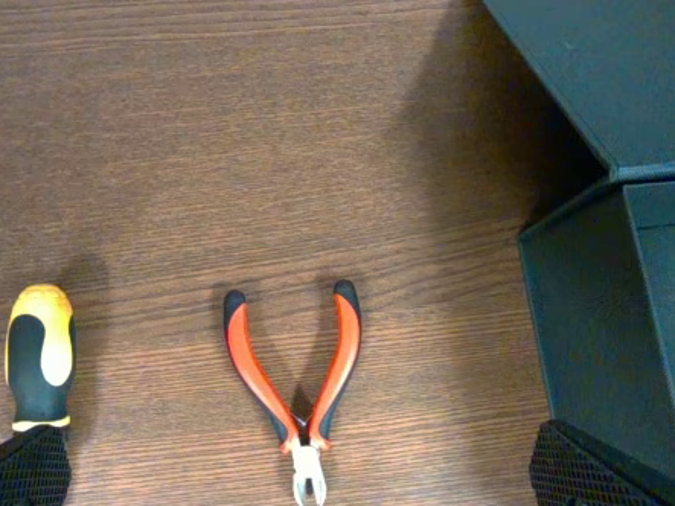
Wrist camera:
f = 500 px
Suppose the right side of the image were blacked out. Would the lid be hidden?
yes
Should someone behind the camera, looking the same way, grab the lid with their left or right hand to avoid reaching across their body?
right
